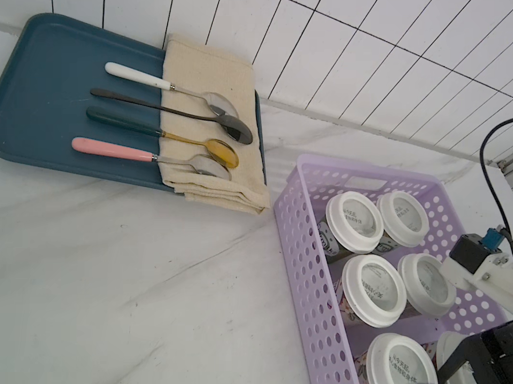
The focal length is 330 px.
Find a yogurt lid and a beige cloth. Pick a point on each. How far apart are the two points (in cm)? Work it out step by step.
Yogurt lid: at (401, 210), depth ≈ 41.8 cm
Beige cloth: at (200, 69), depth ≈ 46.5 cm
Difference across the image ≈ 32.4 cm
Depth difference = 46.5 − 41.8 = 4.7 cm
Total distance = √(difference across the image² + depth difference²) = √(32.4² + 4.7²) = 32.7 cm
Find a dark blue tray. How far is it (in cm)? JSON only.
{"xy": [33, 119], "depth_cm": 35.2}
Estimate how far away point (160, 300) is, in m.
0.32
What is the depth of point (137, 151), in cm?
36.9
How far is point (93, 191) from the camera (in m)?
0.34
